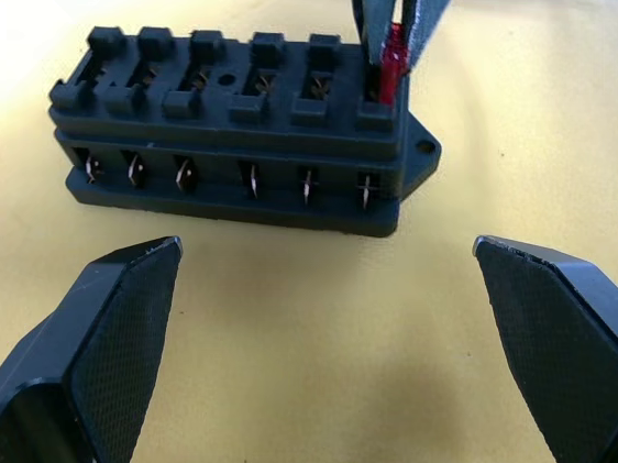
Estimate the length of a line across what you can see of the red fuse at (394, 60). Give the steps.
Actual span ≈ 1.9 cm
Edges: (391, 105), (397, 23)
Span in the image = √((397 - 391)² + (105 - 23)²) = 82 px
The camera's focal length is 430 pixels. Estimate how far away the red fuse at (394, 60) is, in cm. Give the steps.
Depth = focal length · actual span / span in the image = 430 · 1.9 / 82 = 10.0 cm
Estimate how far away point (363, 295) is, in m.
0.118
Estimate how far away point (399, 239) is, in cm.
12.9
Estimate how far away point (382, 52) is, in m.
0.098
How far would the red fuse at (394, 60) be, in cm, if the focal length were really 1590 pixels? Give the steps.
Depth = focal length · actual span / span in the image = 1590 · 1.9 / 82 = 36.8 cm
